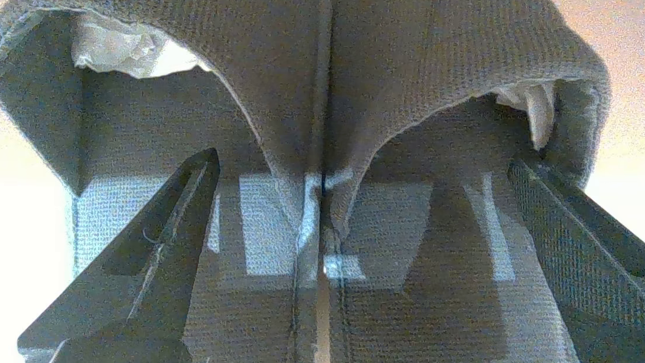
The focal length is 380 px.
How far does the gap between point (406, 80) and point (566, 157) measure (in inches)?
2.30

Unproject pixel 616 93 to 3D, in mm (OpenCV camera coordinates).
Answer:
(134, -40, 164)

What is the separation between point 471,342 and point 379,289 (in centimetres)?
3.8

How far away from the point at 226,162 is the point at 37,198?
0.071 metres

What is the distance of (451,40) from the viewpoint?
10.6 centimetres

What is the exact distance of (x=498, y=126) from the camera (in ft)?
0.494

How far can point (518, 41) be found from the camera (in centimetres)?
9.5

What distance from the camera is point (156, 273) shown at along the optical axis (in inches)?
3.08

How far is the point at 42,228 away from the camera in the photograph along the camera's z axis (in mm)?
141

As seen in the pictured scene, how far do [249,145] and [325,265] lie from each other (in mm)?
53

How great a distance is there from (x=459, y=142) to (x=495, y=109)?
21mm

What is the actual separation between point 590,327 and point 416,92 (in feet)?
0.231

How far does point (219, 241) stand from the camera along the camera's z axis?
135 millimetres

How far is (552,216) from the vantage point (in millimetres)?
95

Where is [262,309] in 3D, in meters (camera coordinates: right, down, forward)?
(-0.021, 0.045, 0.132)

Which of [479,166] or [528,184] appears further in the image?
[479,166]

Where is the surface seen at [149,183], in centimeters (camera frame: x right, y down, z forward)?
(-6.3, 0.1, 14.0)

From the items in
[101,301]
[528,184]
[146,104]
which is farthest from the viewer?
[146,104]

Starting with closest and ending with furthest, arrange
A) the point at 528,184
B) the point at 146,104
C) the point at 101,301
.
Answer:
the point at 101,301 → the point at 528,184 → the point at 146,104

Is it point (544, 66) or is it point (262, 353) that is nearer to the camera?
point (544, 66)

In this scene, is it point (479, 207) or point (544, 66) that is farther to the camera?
point (479, 207)

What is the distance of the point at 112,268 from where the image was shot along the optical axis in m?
0.078

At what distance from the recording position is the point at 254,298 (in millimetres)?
133
